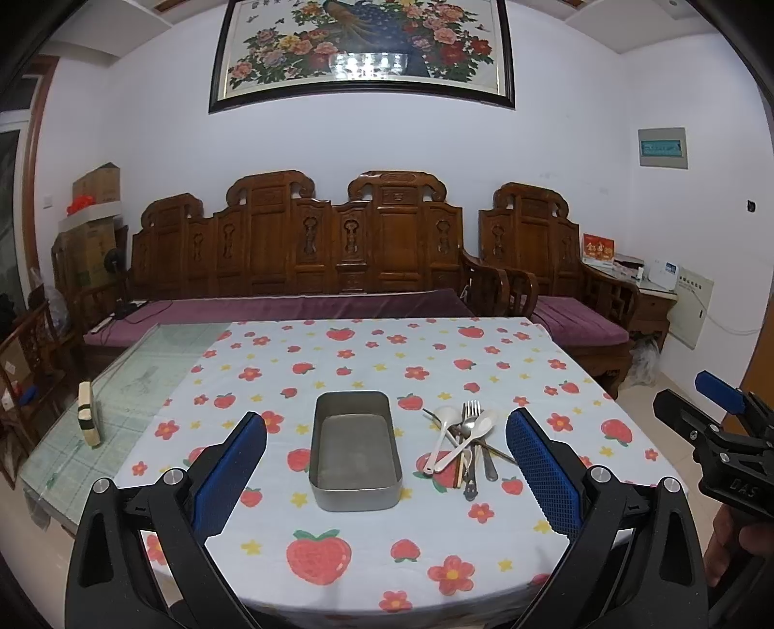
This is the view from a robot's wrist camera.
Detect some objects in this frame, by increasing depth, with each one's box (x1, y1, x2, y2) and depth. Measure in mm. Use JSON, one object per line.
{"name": "metal spoon", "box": [460, 418, 499, 481], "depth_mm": 402}
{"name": "gray metal tray", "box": [309, 391, 402, 511], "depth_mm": 420}
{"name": "white plastic spoon", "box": [434, 414, 493, 473], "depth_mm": 469}
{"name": "white plastic spoon", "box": [423, 406, 462, 476], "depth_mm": 501}
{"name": "metal fork", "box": [462, 400, 480, 501], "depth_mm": 541}
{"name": "metal fork", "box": [463, 400, 499, 481], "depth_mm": 551}
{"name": "purple seat cushion", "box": [531, 296, 629, 347], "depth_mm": 1146}
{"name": "purple seat cushion", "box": [84, 288, 473, 347], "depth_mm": 1389}
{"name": "wooden sofa", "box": [74, 170, 510, 367], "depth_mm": 1482}
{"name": "wooden armchair", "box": [479, 182, 639, 398], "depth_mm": 1527}

